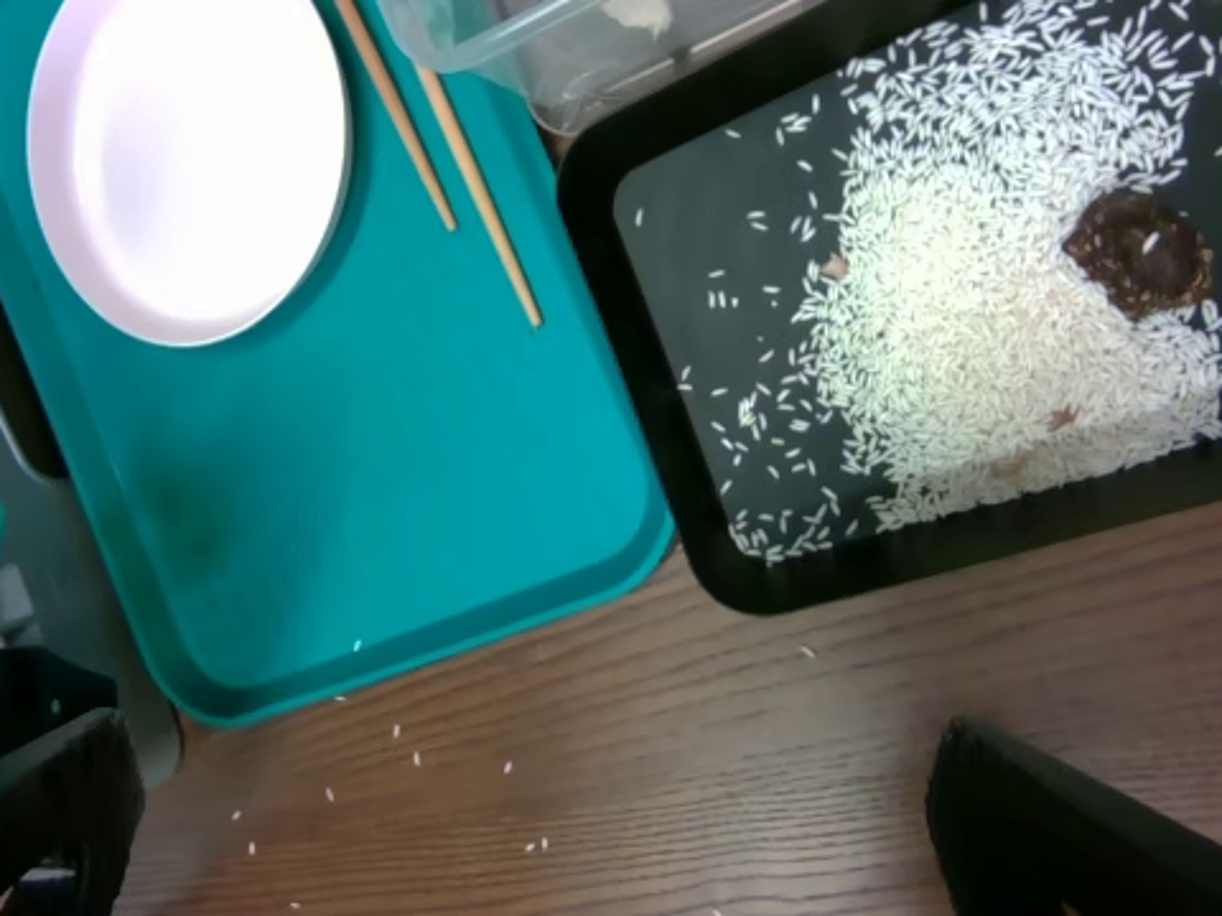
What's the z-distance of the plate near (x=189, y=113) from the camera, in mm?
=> around 394mm
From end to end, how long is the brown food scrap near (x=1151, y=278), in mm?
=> around 43mm
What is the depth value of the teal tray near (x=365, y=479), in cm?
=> around 38.9cm
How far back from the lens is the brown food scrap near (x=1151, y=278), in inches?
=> around 10.1in
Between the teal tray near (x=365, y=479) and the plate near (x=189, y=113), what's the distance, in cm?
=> around 19.6cm
